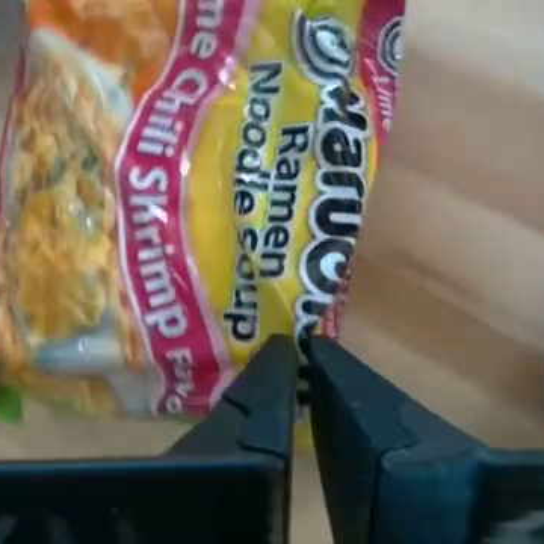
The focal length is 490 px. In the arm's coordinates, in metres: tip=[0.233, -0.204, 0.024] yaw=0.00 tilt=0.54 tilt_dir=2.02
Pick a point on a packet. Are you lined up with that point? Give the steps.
Packet: at (198, 120)
Going straight down, the gripper lands at: (324, 350)
Offset right in the image ≈ -0.024 m
Offset up in the image ≈ 0.055 m
Image right, in the arm's axes = (cos(yaw), sin(yaw)) = (cos(0.00), sin(0.00)) = (1.000, 0.000)
Image up, in the arm's axes = (-sin(yaw), cos(yaw)) = (0.000, 1.000)
Move = offset right * image right + offset up * image up = -0.024 * (1.000, 0.000) + 0.055 * (0.000, 1.000) = (-0.024, 0.055) m
Target = tip + move = (0.233, -0.204) + (-0.024, 0.055) = (0.209, -0.149) m
Length of the move = sqrt((-0.024)^2 + 0.055^2) = 0.060 m
Lined up (within 0.02 m)? 0.060 >= 0.02, so no
